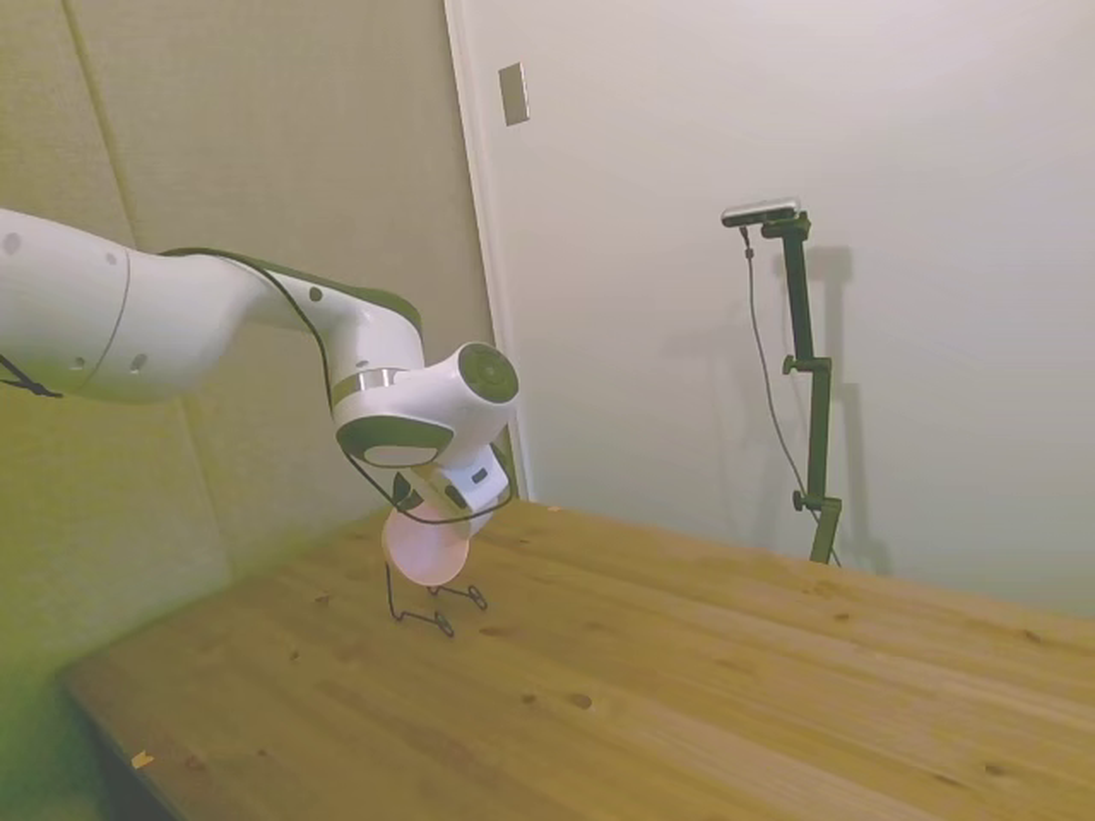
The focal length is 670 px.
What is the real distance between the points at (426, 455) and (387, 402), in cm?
7.4
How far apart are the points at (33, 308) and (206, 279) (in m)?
0.119
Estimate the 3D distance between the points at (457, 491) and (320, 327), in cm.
22.5
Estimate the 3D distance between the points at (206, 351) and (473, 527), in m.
0.375
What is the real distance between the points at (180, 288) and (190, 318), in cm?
2.3
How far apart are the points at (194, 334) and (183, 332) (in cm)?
0.8
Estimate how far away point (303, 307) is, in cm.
61.6
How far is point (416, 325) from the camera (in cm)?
69.7
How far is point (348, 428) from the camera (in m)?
0.618
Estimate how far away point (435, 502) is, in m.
0.809
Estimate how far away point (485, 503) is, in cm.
75.2
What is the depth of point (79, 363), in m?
0.433
